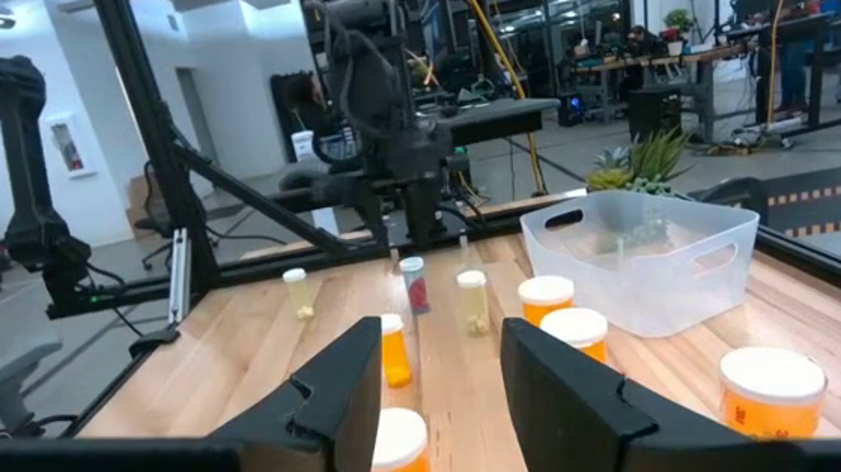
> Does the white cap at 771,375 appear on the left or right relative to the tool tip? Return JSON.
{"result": "right"}
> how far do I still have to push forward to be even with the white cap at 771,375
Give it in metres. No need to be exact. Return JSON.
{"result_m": 0.12}
